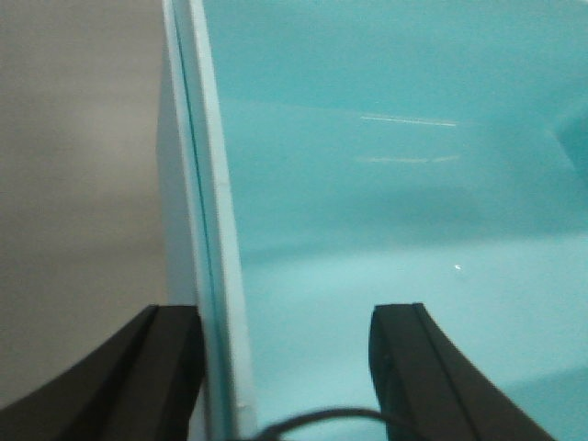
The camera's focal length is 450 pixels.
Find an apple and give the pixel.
No apple in view.

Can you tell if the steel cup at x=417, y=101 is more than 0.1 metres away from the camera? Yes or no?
Not in the image.

